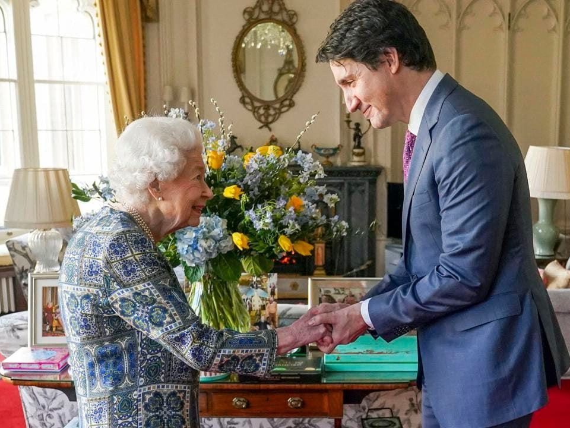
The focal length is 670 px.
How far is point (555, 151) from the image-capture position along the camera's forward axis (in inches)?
195

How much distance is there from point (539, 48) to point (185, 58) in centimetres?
377

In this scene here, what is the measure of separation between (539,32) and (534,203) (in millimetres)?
1857

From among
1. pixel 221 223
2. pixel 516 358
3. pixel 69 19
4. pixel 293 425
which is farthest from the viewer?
pixel 69 19

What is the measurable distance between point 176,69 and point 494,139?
228 inches

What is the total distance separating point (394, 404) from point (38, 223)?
250 centimetres

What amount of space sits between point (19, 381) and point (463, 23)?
6.02 m

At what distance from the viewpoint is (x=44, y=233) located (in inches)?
164

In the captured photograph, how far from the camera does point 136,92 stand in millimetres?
6692

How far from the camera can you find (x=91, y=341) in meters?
1.56

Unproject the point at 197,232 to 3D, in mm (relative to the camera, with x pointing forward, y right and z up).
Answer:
(2022, -263, -55)

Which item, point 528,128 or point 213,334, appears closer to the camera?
point 213,334

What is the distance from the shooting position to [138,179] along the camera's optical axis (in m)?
1.63

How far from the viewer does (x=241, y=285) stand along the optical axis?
2.44 meters

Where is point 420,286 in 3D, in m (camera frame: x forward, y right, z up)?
(1.61, 0.33, -0.18)

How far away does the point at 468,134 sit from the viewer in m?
1.51

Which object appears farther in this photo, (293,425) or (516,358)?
(293,425)

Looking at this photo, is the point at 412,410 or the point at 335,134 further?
the point at 335,134

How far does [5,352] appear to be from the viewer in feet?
12.6

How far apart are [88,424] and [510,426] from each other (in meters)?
1.01

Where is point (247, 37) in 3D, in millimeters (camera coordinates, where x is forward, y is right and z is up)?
(6936, -389, 1823)

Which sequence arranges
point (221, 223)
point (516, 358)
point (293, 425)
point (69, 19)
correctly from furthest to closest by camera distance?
point (69, 19) → point (293, 425) → point (221, 223) → point (516, 358)

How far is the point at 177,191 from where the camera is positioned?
170 cm
